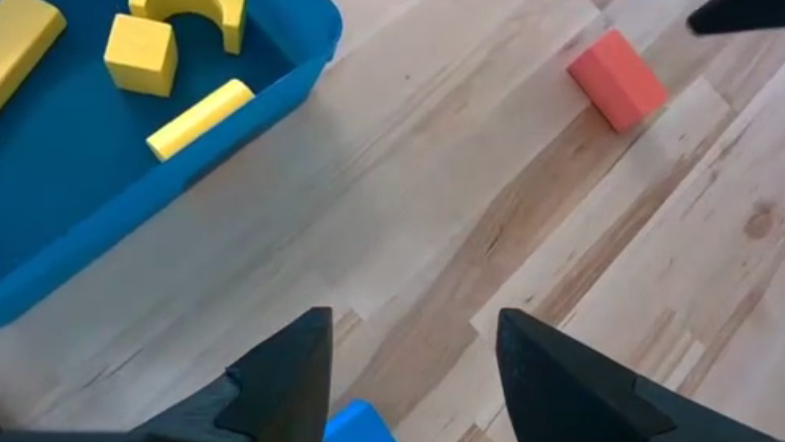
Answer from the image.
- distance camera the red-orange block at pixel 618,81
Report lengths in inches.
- About 13.6 in.
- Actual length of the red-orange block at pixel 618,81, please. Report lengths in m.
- About 0.058 m.
